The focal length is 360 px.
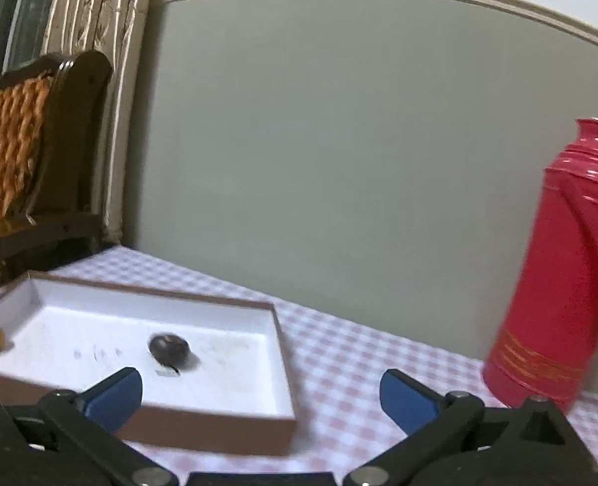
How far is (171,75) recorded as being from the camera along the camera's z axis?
647 millimetres

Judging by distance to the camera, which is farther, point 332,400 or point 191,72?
point 191,72

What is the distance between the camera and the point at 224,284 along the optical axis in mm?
593

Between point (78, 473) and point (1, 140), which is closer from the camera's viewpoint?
point (78, 473)

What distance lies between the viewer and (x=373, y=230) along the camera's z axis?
1.834 ft

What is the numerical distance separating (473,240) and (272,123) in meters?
0.365

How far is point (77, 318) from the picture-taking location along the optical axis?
0.388 meters

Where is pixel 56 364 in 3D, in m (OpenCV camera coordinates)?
(-0.241, 0.117, 0.297)

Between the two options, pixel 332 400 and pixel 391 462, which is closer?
pixel 391 462

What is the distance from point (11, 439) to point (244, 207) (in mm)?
592

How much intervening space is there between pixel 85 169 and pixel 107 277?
0.268m

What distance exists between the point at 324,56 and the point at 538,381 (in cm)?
55.2

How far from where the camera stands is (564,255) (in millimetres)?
339

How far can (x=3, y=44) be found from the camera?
48.32 inches

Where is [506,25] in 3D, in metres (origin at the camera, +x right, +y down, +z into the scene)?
(0.326, -0.342, 0.430)

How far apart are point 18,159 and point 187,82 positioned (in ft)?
1.190

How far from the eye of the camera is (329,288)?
59.8cm

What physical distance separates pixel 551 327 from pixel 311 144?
43.2 cm

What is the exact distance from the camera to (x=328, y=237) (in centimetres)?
58.6

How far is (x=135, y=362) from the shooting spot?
1.113 feet

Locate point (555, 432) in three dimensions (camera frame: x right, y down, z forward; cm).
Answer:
(6.6, 4.4, 6.6)

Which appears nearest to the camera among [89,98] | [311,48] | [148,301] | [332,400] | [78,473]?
[78,473]

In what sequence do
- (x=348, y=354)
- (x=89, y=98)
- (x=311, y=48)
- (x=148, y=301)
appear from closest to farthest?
(x=148, y=301), (x=348, y=354), (x=311, y=48), (x=89, y=98)
